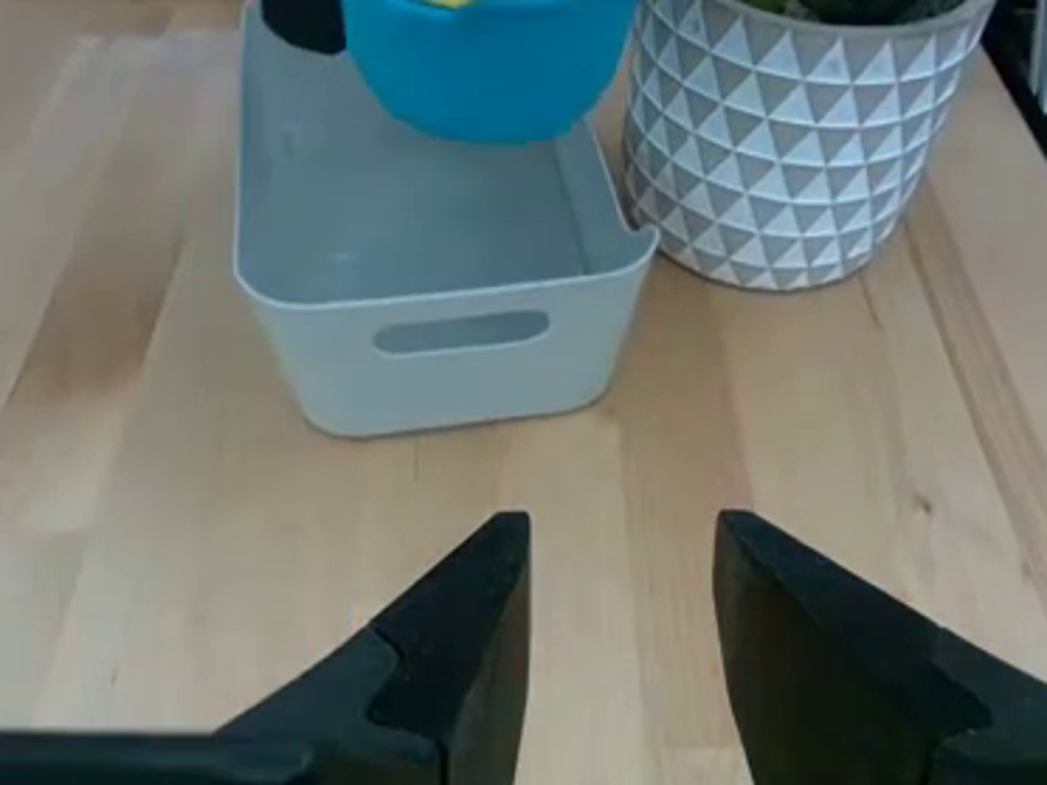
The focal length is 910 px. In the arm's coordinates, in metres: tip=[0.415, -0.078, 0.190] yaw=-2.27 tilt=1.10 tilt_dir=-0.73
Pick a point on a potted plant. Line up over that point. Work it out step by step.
Potted plant: pixel (811, 21)
Going straight down, the gripper lands: below the picture
Gap right in the picture ≈ 0.089 m
Gap up in the picture ≈ 0.250 m
Picture right, in the arm's axes = (cos(yaw), sin(yaw)) = (cos(-2.27), sin(-2.27)) = (-0.644, -0.765)
Picture up, in the arm's axes = (-sin(yaw), cos(yaw)) = (0.765, -0.644)
Move = gap right × picture right + gap up × picture up = 0.089 × (-0.644, -0.765) + 0.250 × (0.765, -0.644) = (0.134, -0.229) m
New position = tip + move = (0.415, -0.078) + (0.134, -0.229) = (0.549, -0.307) m
Length of the move = √(0.134² + (-0.229)²) = 0.265 m
Lined up before moving (within 0.02 m)? 0.265 ≥ 0.02, so no
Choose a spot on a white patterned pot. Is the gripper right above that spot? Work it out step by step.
White patterned pot: pixel (786, 111)
Going straight down, the gripper lands: below the picture
Gap right in the picture ≈ 0.084 m
Gap up in the picture ≈ 0.234 m
Picture right, in the arm's axes = (cos(yaw), sin(yaw)) = (cos(-2.27), sin(-2.27)) = (-0.644, -0.765)
Picture up, in the arm's axes = (-sin(yaw), cos(yaw)) = (0.765, -0.644)
Move = gap right × picture right + gap up × picture up = 0.084 × (-0.644, -0.765) + 0.234 × (0.765, -0.644) = (0.125, -0.215) m
New position = tip + move = (0.415, -0.078) + (0.125, -0.215) = (0.540, -0.293) m
Length of the move = √(0.125² + (-0.215)²) = 0.249 m
Lined up (within 0.02 m)? 0.249 ≥ 0.02, so no
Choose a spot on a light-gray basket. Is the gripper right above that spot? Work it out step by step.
Light-gray basket: pixel (443, 263)
Going straight down, the gripper lands: below the picture
Gap right in the picture ≈ -0.041 m
Gap up in the picture ≈ 0.252 m
Picture right, in the arm's axes = (cos(yaw), sin(yaw)) = (cos(-2.27), sin(-2.27)) = (-0.644, -0.765)
Picture up, in the arm's axes = (-sin(yaw), cos(yaw)) = (0.765, -0.644)
Move = gap right × picture right + gap up × picture up = -0.041 × (-0.644, -0.765) + 0.252 × (0.765, -0.644) = (0.219, -0.131) m
New position = tip + move = (0.415, -0.078) + (0.219, -0.131) = (0.634, -0.209) m
Length of the move = √(0.219² + (-0.131)²) = 0.255 m
Lined up (within 0.02 m)? 0.255 ≥ 0.02, so no
